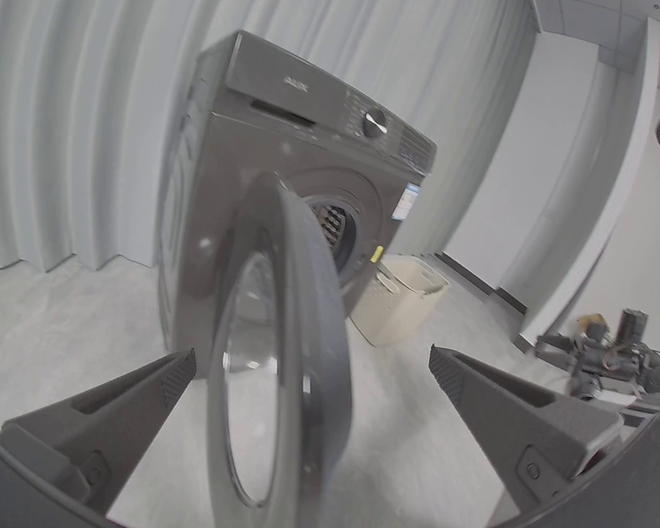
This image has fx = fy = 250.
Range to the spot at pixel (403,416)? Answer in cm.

I'd estimate 86.4cm.

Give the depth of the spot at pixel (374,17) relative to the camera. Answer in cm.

Depth: 73.7cm.

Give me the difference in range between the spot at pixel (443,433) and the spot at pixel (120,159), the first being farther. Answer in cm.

I'd say 23.1cm.

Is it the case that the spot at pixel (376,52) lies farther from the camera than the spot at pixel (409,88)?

No.

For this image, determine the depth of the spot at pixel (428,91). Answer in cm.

It's about 118.4cm away.

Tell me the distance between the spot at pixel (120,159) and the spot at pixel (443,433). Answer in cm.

Best guess: 154.0cm.

